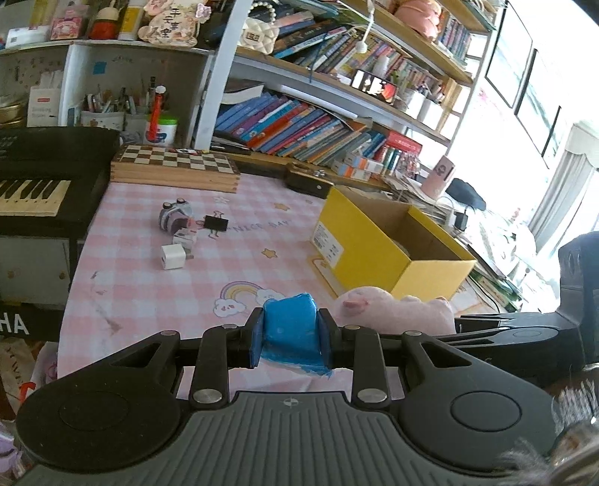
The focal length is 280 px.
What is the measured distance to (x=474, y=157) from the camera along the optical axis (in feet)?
4.92

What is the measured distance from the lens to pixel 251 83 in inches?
26.34

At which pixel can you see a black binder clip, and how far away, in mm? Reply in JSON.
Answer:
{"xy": [216, 223], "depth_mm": 463}

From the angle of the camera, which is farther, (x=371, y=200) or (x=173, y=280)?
(x=371, y=200)

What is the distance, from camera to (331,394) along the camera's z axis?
0.201 ft

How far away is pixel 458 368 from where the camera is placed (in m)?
0.06

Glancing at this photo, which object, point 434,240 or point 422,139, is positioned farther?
point 422,139

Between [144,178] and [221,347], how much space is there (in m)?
0.54

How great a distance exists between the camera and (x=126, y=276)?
1.022 feet

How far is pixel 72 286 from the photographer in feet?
0.86

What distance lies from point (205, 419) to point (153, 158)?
1.959ft

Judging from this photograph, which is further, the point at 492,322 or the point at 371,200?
the point at 371,200

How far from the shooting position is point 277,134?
2.612 ft

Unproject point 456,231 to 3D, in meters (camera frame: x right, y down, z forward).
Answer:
(0.592, -0.062, 0.862)

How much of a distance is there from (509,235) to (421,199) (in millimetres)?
1855

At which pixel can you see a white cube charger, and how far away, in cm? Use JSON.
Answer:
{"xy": [172, 256], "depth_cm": 34.2}

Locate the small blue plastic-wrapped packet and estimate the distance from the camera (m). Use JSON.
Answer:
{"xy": [290, 327], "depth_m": 0.123}

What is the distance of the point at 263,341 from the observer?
4.71 inches

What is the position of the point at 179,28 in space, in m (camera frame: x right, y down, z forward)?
(-0.245, -0.493, 0.444)

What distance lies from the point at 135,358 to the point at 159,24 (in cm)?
67.6
